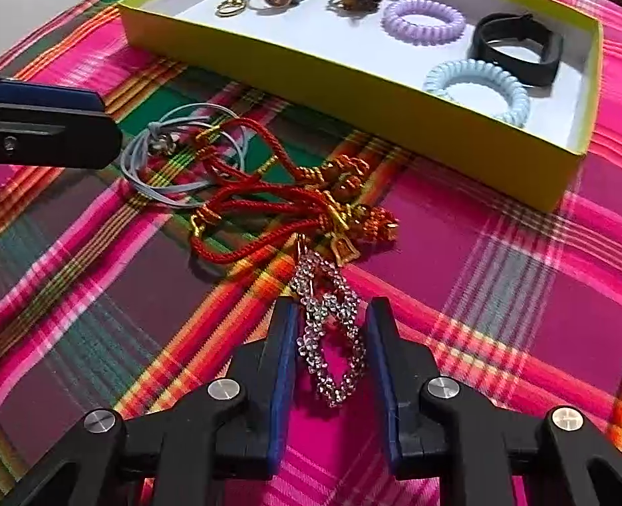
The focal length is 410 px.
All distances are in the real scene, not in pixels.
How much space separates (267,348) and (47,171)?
0.163m

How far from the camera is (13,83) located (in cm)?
12.9

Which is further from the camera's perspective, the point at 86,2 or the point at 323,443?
the point at 86,2

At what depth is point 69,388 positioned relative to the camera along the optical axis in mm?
120

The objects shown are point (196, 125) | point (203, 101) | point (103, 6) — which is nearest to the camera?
point (196, 125)

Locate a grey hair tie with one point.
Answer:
(179, 161)

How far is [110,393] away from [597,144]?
23.4 cm

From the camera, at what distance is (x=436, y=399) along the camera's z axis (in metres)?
0.075

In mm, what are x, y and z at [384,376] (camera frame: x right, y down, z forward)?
(16, 28, 87)

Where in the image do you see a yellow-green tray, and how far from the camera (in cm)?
(352, 74), 14.9 cm

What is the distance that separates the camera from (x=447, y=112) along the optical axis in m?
0.137

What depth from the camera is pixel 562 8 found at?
0.607ft

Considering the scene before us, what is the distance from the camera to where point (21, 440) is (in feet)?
0.355

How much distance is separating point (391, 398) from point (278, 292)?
0.065m

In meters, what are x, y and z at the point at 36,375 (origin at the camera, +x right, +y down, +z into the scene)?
(-0.101, 0.048, 0.122)

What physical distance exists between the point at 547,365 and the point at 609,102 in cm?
16.7

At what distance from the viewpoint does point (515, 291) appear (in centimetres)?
13.1

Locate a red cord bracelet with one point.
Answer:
(292, 201)

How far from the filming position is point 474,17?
0.731ft

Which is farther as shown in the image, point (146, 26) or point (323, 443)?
point (146, 26)
